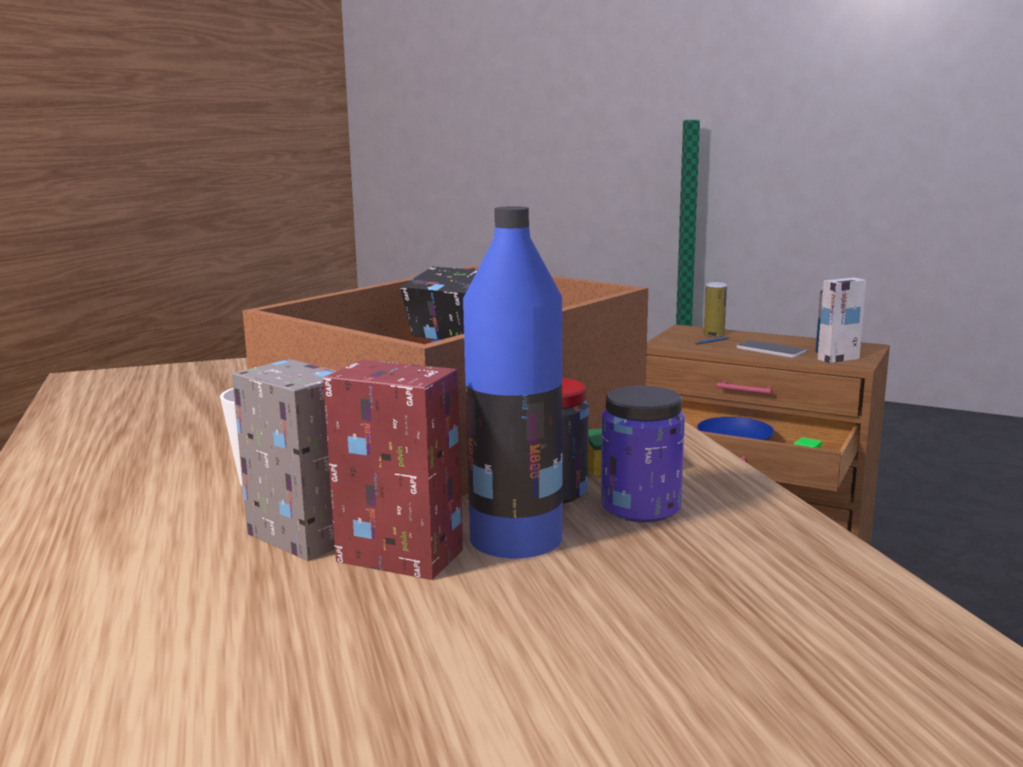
the box at pixel <285, 456> z-depth: 0.869 meters
distance the box at pixel <285, 456> to the bottle at pixel <514, 395>: 0.214 meters
which farther the point at <819, 628> vs the point at <319, 467>: the point at <319, 467>
the jar at pixel <642, 453> depth (from camera): 0.930 meters
sensor-to-bottle at pixel <514, 395> distance: 0.841 meters
the point at <153, 322> distance from viewpoint: 3.685 meters
